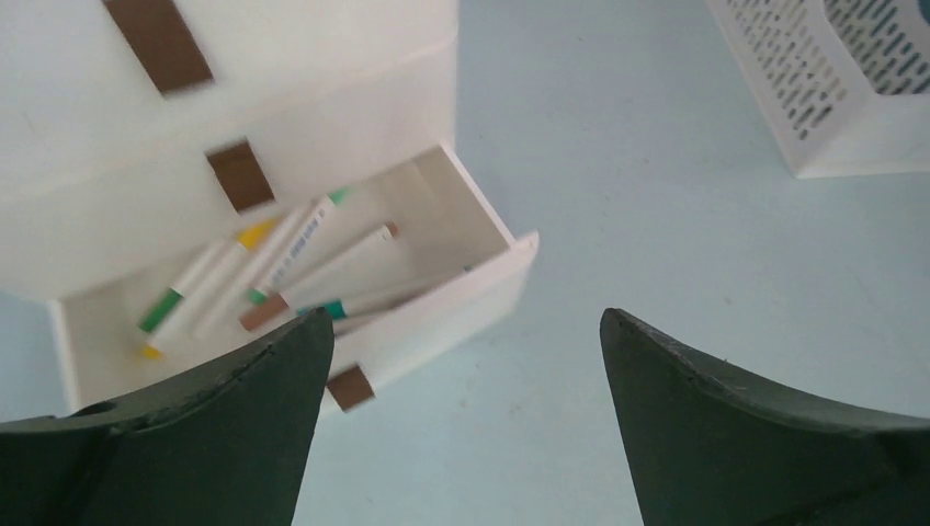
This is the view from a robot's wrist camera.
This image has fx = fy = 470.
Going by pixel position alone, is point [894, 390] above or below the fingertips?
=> below
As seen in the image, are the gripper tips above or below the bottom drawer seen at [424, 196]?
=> below
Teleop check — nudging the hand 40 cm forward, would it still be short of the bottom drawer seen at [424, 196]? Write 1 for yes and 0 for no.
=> 0
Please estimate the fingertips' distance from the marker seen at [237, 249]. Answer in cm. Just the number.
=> 24.4
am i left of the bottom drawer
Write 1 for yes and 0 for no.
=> 0
